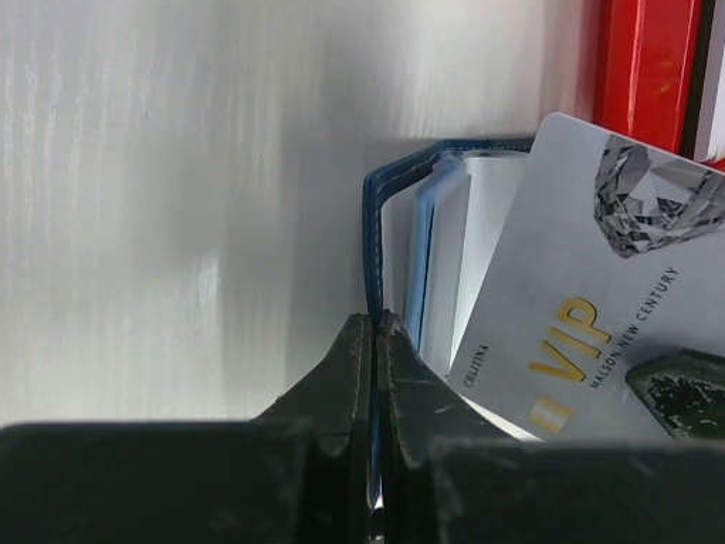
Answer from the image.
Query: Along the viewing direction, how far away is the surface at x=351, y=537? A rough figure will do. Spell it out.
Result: Six centimetres.
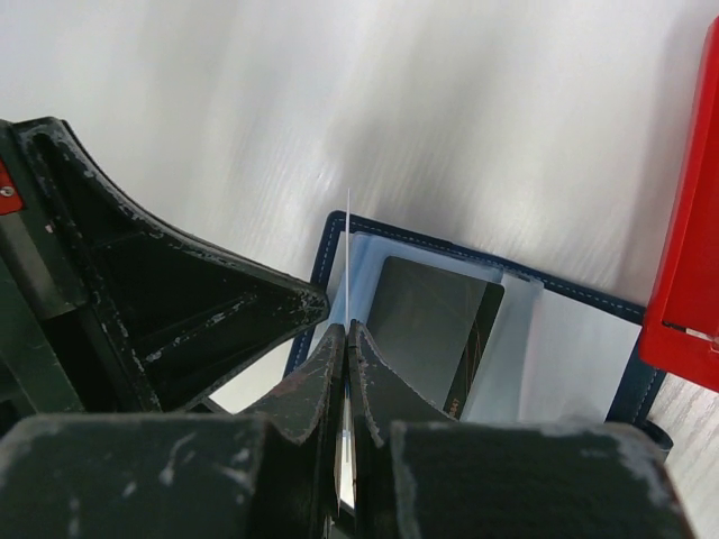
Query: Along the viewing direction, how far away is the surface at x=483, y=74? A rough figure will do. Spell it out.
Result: Twenty centimetres.
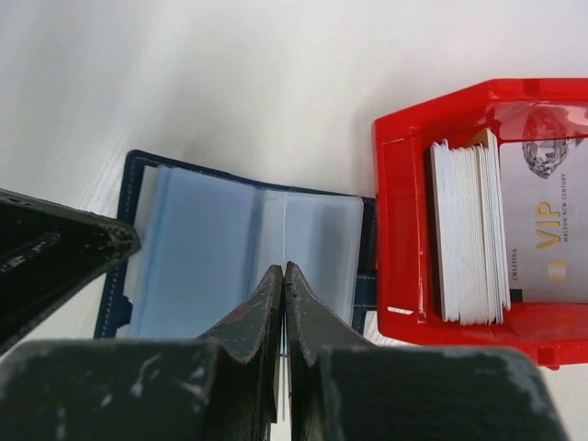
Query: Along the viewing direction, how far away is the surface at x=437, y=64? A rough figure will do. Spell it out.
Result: Twenty-three centimetres.
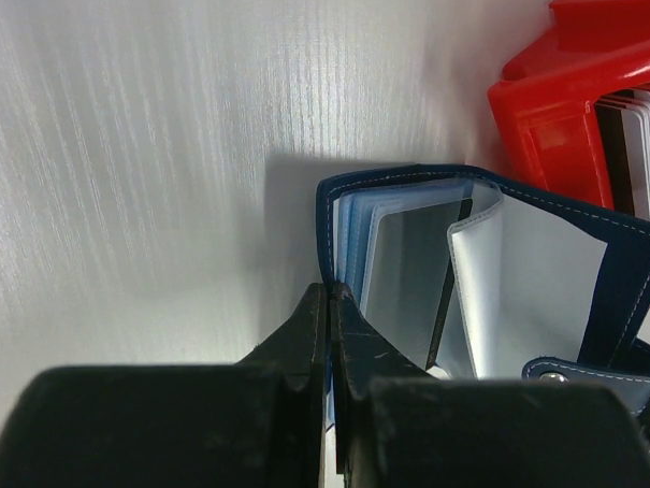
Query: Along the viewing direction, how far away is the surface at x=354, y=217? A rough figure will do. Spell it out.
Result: Fifteen centimetres.
